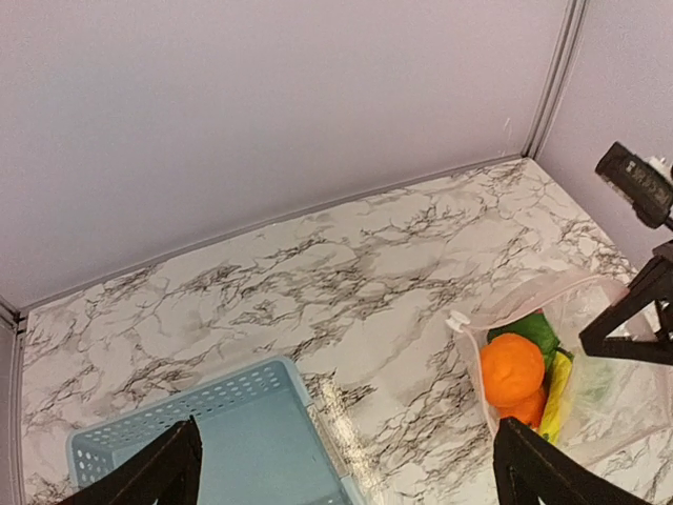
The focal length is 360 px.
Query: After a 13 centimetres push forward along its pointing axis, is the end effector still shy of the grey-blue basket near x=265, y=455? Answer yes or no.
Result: yes
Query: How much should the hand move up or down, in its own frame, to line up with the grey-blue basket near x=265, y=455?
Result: Shift 10.7 inches down.
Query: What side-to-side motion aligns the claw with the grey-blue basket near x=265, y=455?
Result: Something like 3.6 inches left.
